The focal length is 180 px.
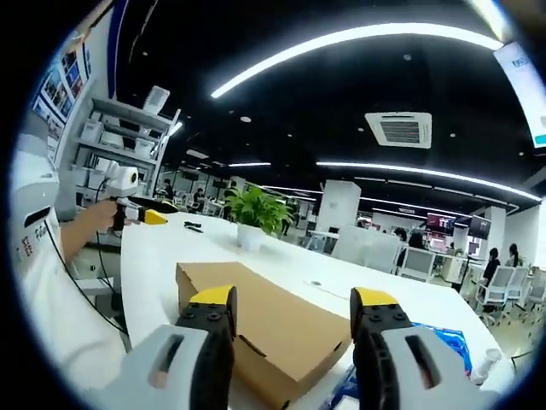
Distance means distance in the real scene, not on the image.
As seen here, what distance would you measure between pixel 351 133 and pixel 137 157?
3.394 meters

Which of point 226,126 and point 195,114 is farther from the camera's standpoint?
point 226,126

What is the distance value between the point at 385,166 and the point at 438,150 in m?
1.472

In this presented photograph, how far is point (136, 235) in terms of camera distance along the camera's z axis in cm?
53.9

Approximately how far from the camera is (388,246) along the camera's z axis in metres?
1.082

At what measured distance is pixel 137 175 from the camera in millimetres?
300

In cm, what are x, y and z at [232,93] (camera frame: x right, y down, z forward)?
(-93.9, -193.2, 248.5)

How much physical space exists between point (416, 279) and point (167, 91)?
13.880ft

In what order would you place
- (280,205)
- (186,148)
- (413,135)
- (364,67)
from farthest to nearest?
1. (186,148)
2. (413,135)
3. (364,67)
4. (280,205)

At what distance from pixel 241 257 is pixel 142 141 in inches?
88.47

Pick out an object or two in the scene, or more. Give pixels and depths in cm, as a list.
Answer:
- shoe box (264, 320): 19.0 cm

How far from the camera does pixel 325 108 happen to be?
247.5 cm

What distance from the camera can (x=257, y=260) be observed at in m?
0.778

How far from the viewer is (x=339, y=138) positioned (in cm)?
327.8

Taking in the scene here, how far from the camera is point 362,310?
0.079 meters

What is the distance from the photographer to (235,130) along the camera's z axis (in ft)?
12.548

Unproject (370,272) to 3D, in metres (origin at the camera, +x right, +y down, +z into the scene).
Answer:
(0.487, 0.382, 0.936)

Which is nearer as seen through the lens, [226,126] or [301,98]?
[301,98]
